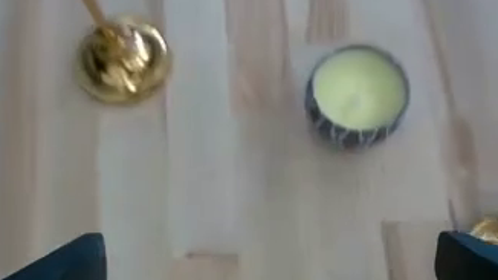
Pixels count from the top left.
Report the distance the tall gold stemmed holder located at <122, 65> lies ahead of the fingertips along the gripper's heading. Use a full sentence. The fingertips would come level with the tall gold stemmed holder located at <122, 65> after a forward move of 24.8cm.
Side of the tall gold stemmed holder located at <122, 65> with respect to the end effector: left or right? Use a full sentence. Relative to the gripper, the tall gold stemmed holder located at <122, 65> is on the left.
